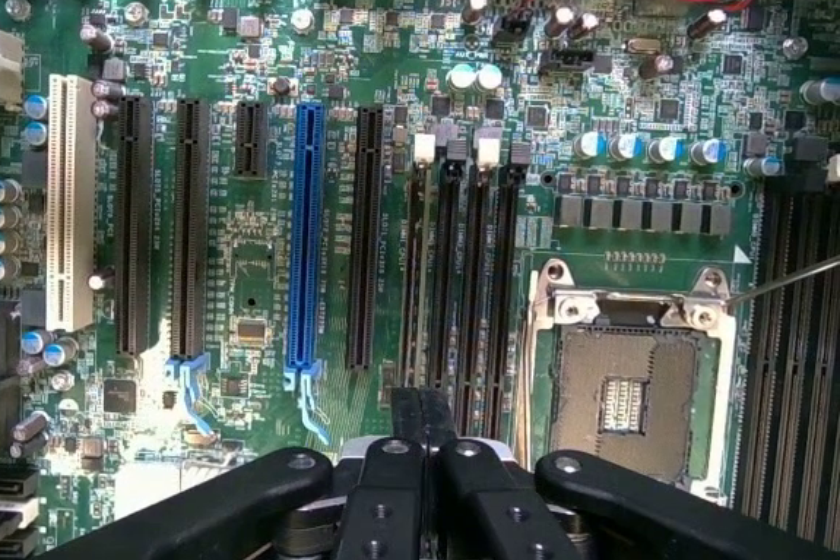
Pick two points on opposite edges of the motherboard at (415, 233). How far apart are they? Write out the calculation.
True size ≈ 26.6 cm
Opposite edges: (2, 260), (762, 211)
Size in pixels = √((762 - 2)² + (260 - 211)²) = 762 px
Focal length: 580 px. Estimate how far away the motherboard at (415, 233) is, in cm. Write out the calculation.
Distance = focal length × true size / size in pixels = 580 × 26.6 / 762 = 20.2 cm
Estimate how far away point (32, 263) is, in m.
0.202
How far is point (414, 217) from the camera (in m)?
0.200
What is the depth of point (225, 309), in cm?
20.5
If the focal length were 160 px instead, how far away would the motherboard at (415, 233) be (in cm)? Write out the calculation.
Distance = focal length × true size / size in pixels = 160 × 26.6 / 762 = 5.6 cm
